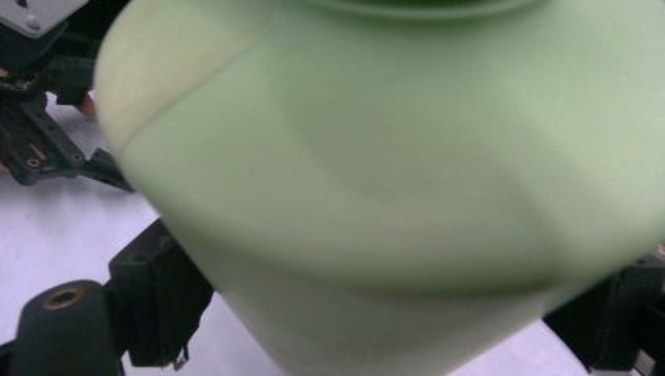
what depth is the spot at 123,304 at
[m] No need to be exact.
About 0.07 meters from the camera.
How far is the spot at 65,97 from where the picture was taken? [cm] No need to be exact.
About 27 centimeters.
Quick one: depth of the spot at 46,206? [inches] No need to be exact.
10 inches, roughly.
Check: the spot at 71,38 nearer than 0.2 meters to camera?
no
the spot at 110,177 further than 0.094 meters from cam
yes
